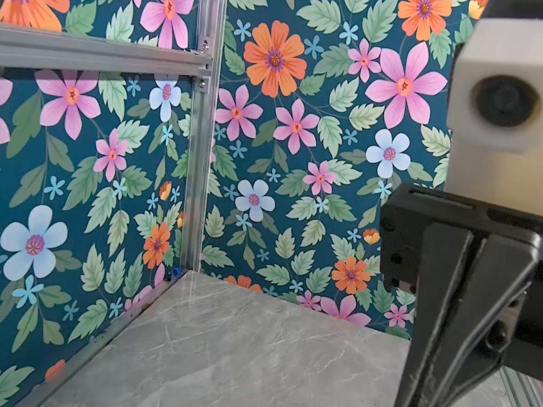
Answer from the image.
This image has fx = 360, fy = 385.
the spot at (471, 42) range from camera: 11 cm
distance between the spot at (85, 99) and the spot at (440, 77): 55 cm
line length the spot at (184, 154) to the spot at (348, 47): 37 cm
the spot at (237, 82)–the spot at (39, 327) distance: 50 cm
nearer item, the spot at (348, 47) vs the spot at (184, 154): the spot at (348, 47)
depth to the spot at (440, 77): 62 cm
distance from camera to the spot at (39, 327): 54 cm
